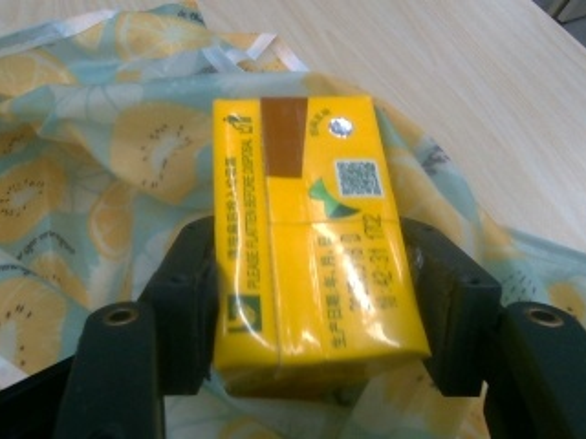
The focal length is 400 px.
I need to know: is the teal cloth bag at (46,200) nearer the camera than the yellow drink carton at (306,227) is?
no
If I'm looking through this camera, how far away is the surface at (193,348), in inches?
2.8
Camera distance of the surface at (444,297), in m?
0.076
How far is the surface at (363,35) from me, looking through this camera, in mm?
278
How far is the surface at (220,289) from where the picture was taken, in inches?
3.2
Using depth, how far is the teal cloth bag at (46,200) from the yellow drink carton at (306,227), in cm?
15.8
